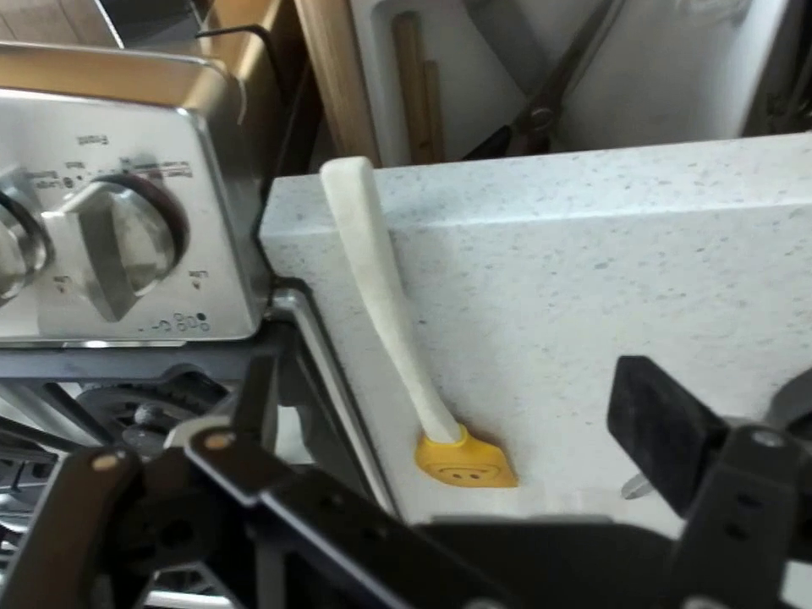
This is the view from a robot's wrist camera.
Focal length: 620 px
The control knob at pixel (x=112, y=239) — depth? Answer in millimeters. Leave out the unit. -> 246
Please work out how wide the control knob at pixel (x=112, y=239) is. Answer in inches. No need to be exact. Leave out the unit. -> 2
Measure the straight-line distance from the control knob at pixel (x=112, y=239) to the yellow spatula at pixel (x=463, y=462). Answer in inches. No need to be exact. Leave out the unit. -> 11
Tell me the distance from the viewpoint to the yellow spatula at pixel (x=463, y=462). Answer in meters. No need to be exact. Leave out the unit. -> 0.40
